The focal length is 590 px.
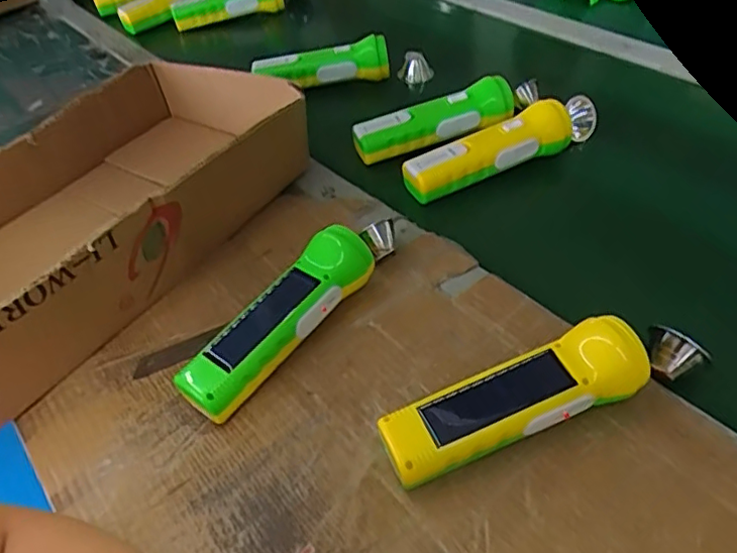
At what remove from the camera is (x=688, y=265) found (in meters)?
0.917

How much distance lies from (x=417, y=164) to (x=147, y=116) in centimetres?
35.6

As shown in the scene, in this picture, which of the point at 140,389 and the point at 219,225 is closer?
the point at 140,389

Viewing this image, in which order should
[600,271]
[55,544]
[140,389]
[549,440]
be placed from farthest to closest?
1. [600,271]
2. [140,389]
3. [549,440]
4. [55,544]

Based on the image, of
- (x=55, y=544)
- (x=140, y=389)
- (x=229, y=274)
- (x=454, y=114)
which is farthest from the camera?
(x=454, y=114)

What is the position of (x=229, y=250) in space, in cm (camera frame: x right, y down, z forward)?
(-12.1, -2.2, 51.1)

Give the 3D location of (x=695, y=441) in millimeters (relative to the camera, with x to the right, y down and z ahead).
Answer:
(199, 100, 356)

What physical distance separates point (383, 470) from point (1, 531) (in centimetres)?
20.1

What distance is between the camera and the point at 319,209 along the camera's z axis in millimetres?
547

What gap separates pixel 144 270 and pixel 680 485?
0.391m

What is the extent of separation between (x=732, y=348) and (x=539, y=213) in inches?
15.05

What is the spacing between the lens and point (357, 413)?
38.8cm

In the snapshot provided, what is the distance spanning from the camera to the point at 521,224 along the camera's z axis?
0.897m

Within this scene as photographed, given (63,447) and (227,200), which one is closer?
(63,447)

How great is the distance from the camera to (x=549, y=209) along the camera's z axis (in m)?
0.888

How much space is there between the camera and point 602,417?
37.3 centimetres

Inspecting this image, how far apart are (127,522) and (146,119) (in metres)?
0.497

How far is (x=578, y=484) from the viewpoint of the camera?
34.3 centimetres

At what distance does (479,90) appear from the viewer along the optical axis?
1.970ft

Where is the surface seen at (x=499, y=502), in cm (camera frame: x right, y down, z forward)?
(7.6, 13.1, 33.9)

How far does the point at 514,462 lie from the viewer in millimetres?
355

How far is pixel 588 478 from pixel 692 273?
27.52 inches
